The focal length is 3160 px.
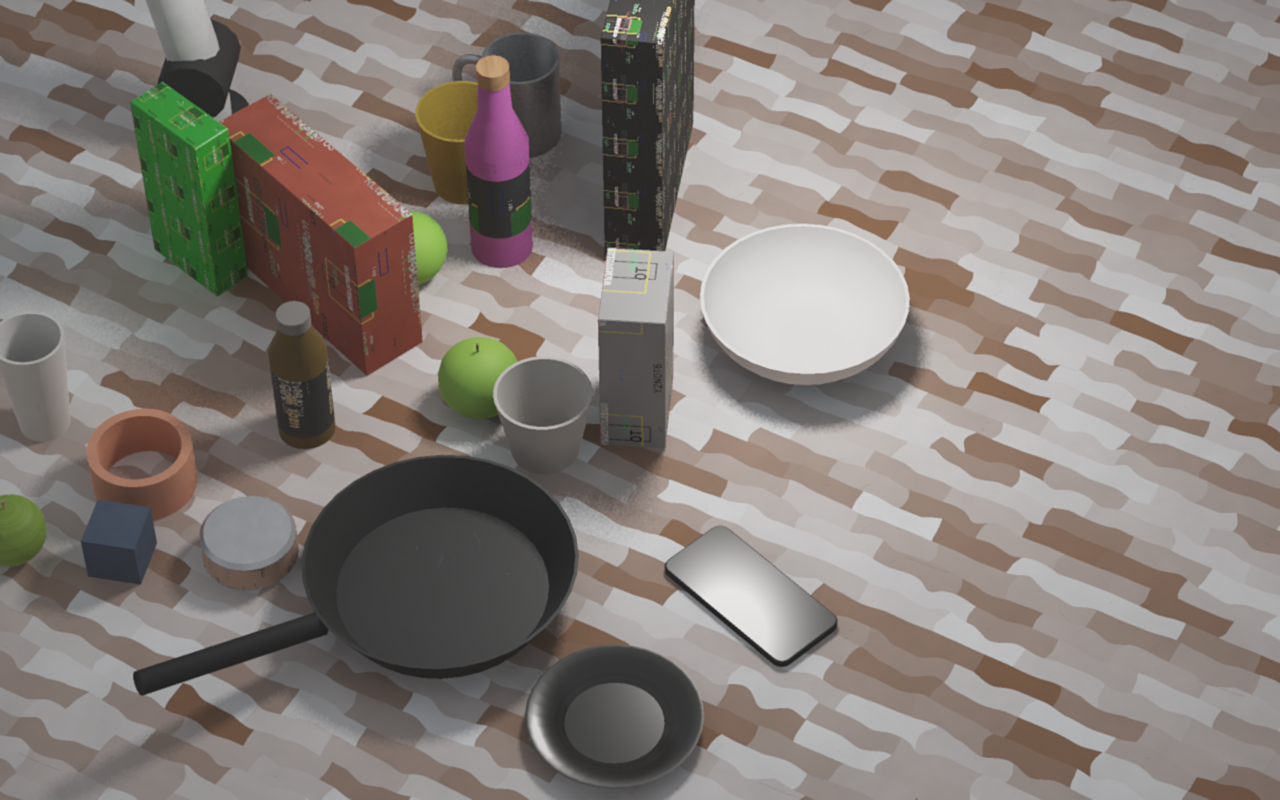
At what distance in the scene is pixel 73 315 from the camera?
299.7 centimetres

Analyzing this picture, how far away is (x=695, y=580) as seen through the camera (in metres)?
2.77

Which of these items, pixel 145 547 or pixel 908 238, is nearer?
pixel 145 547

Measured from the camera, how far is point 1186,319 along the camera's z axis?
2987 millimetres

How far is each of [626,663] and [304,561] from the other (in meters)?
0.29

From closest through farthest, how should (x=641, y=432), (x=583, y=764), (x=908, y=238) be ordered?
1. (x=583, y=764)
2. (x=641, y=432)
3. (x=908, y=238)

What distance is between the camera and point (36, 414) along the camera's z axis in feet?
9.37

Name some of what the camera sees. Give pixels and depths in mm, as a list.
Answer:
- can (249, 542): 2762 mm

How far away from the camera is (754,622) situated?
8.967 ft

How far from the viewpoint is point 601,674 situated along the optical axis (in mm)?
2696

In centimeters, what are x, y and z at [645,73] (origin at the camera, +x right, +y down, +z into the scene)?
(0.5, -29.5, 285.7)

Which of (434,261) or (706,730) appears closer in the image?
(706,730)

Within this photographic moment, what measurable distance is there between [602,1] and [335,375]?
1.919 feet

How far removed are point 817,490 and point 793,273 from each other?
0.26 meters

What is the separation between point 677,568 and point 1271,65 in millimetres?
906

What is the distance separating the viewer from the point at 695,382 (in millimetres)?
2935

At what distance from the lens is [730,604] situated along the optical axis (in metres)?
2.75

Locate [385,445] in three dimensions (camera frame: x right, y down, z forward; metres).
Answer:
(-0.232, 0.041, 2.884)
